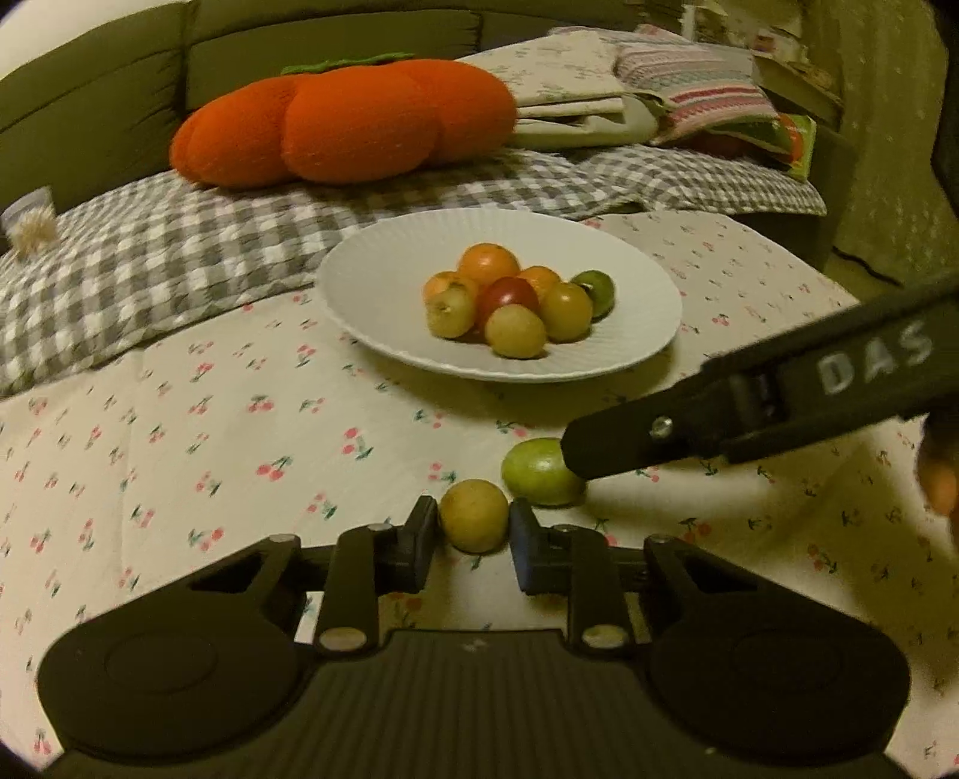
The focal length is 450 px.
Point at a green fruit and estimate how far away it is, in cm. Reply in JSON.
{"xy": [540, 471], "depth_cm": 16.4}
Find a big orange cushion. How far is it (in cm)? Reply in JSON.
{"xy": [342, 123], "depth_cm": 27.4}
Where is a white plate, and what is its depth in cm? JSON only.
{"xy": [372, 282], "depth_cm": 25.7}
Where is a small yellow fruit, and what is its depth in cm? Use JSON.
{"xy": [474, 514], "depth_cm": 14.3}
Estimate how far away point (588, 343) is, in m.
0.231
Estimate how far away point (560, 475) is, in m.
0.163
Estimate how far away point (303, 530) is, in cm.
16.7
